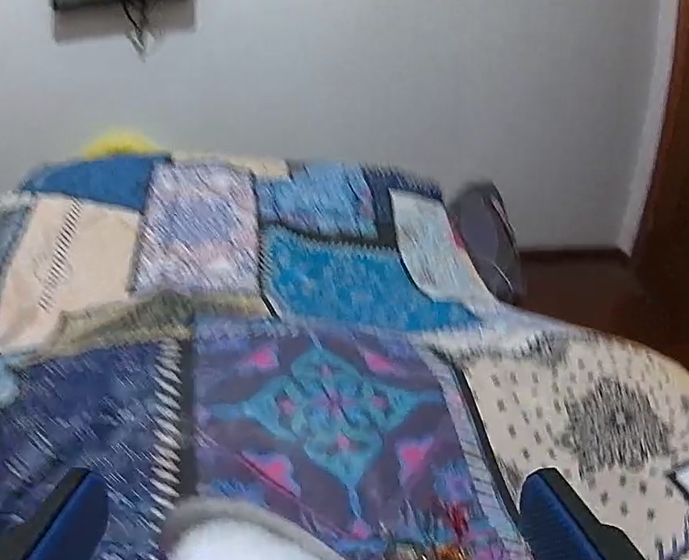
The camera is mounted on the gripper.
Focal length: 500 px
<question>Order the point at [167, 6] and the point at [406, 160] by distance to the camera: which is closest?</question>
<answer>point at [167, 6]</answer>
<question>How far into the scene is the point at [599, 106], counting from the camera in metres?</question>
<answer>1.8</answer>
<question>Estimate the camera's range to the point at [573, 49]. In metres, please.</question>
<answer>1.6</answer>
